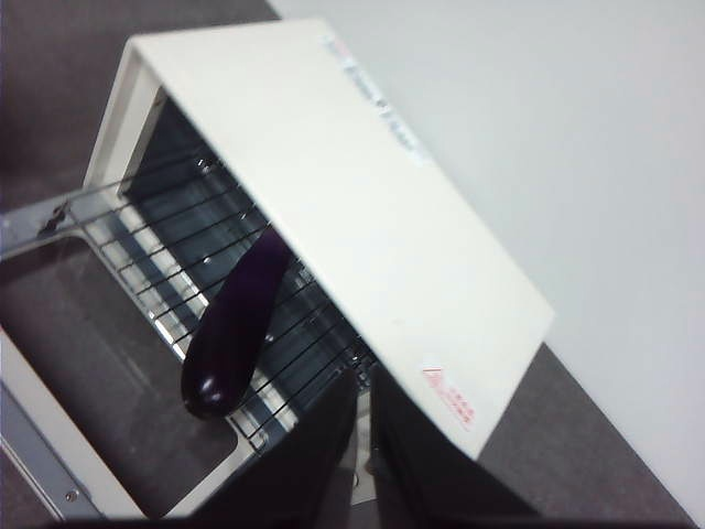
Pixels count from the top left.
> Measure the width of the eggplant from the image. Give it in mm.
approx. 48 mm
> Tell me the distance between the camera and the eggplant. Give it in mm.
approx. 364 mm
